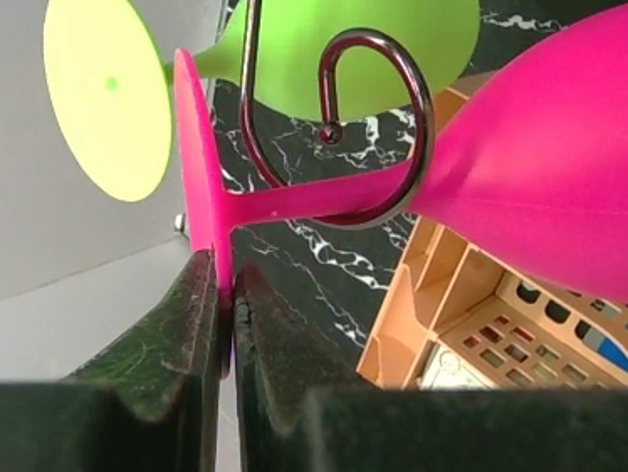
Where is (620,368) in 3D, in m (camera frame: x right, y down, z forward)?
(0.204, 0.088, 0.473)

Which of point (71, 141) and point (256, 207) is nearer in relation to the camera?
point (256, 207)

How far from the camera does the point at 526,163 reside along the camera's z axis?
14.8cm

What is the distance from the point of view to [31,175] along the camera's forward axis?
25.05 inches

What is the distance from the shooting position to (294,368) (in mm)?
84

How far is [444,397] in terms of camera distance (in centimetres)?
3.5

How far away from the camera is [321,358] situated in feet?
0.291

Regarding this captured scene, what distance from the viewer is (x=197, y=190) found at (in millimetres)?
148

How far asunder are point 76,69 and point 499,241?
0.142 meters

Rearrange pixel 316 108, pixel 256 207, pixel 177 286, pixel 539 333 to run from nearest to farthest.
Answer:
pixel 177 286 → pixel 256 207 → pixel 316 108 → pixel 539 333

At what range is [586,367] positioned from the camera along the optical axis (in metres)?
0.480

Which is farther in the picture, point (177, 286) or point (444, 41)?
point (444, 41)

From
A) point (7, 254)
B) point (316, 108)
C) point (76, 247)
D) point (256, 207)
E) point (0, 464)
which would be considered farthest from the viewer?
point (76, 247)

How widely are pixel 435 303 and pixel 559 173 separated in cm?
35.9

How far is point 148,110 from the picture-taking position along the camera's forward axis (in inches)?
7.58

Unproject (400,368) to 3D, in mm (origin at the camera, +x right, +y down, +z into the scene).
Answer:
(63, 99, 514)

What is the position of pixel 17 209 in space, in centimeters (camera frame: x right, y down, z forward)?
(-30.4, -2.7, 64.6)

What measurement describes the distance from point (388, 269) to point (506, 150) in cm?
45.5

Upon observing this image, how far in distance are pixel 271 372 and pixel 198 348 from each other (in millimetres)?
13

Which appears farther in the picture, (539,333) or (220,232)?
(539,333)

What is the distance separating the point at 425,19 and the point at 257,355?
0.630ft

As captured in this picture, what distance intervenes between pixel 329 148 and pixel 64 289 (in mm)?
350

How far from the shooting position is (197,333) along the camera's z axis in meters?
0.096
